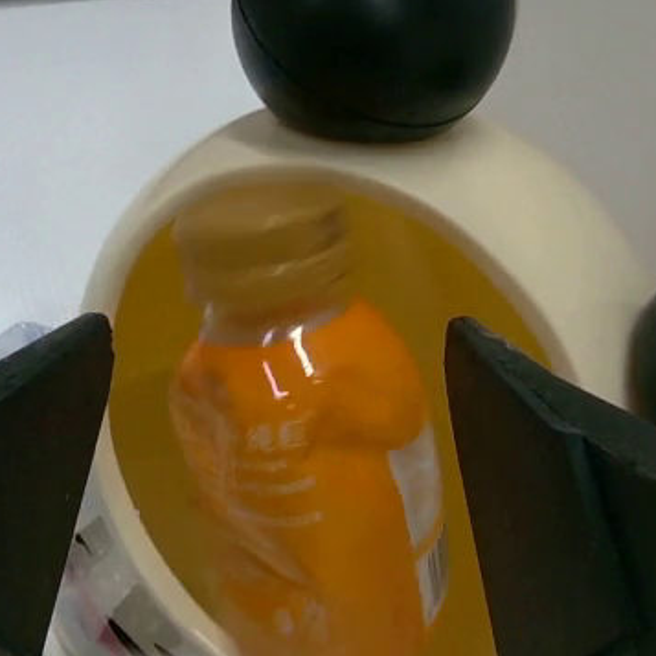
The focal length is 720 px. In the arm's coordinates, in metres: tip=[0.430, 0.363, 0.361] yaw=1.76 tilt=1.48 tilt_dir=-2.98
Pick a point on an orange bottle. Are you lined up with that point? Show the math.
Orange bottle: at (300, 419)
Going straight down, the gripper lands at: (90, 586)
Gap right in the image ~ 0.013 m
Gap up in the image ~ -0.010 m (as if seen from straight overhead; perspective puts the point's pixel above the landing spot)
Image right, in the arm's axes = (cos(yaw), sin(yaw)) = (cos(1.76), sin(1.76)) = (-0.188, 0.982)
Image up, in the arm's axes = (-sin(yaw), cos(yaw)) = (-0.982, -0.188)
Move = gap right * image right + gap up * image up = 0.013 * (-0.188, 0.982) + (-0.010) * (-0.982, -0.188) = (0.007, 0.015) m
Target = tip + move = (0.430, 0.363) + (0.007, 0.015) = (0.437, 0.378) m
Distance to move = sqrt(0.007**2 + 0.015**2) = 0.017 m
Lined up (within 0.02 m)? 0.017 < 0.02, so yes
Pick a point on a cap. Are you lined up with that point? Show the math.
Cap: at (263, 245)
Going straight down, the gripper lands at: (90, 586)
Gap right in the image ~ 0.000 m
Gap up in the image ~ 0.028 m
Image right, in the arm's axes = (cos(yaw), sin(yaw)) = (cos(1.76), sin(1.76)) = (-0.188, 0.982)
Image up, in the arm's axes = (-sin(yaw), cos(yaw)) = (-0.982, -0.188)
Move = gap right * image right + gap up * image up = 0.000 * (-0.188, 0.982) + 0.028 * (-0.982, -0.188) = (-0.027, -0.005) m
Target = tip + move = (0.430, 0.363) + (-0.027, -0.005) = (0.403, 0.358) m
Distance to move = sqrt((-0.027)**2 + (-0.005)**2) = 0.027 m
Lined up (within 0.02 m)? 0.027 >= 0.02, so no
